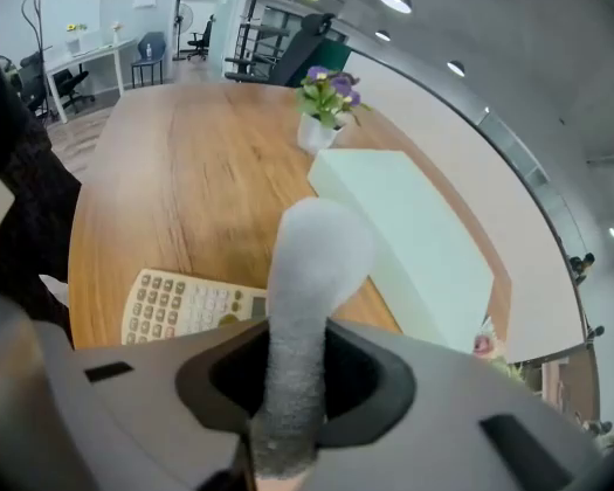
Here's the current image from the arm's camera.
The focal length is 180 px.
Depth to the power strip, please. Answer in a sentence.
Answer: No power strip in view, so I can't say.
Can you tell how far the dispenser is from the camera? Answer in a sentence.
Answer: The camera can't see the dispenser from here.
